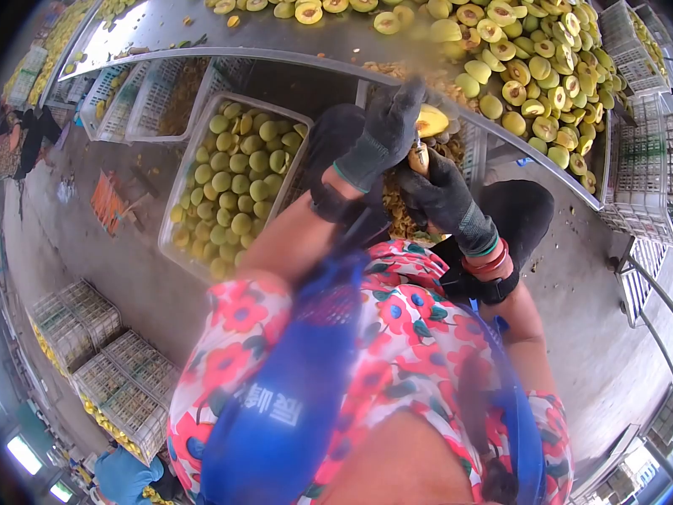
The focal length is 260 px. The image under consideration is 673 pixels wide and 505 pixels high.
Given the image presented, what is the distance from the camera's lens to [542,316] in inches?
33.91

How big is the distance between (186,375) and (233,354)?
4.6cm

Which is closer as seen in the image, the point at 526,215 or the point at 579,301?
the point at 526,215

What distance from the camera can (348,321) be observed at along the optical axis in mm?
228

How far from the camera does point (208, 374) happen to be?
164 millimetres

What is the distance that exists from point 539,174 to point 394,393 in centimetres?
103.6

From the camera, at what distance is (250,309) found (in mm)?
239

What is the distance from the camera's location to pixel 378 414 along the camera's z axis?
162 mm

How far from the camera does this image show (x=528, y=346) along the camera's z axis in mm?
260

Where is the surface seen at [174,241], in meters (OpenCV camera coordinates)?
(-0.533, -0.039, 0.727)

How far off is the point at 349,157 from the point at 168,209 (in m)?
0.681

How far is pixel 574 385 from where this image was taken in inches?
31.69

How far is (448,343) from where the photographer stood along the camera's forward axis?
0.241 metres

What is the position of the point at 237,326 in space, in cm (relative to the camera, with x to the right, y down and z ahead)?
(-9.0, 6.6, 21.6)

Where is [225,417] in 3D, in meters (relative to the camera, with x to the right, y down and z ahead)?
(-0.076, 0.107, 0.134)

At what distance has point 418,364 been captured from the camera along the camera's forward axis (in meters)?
0.218

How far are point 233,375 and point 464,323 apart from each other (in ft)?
0.796

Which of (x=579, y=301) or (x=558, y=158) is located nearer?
(x=558, y=158)

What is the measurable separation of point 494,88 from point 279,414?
650 millimetres

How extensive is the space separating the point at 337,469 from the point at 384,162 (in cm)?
26.8
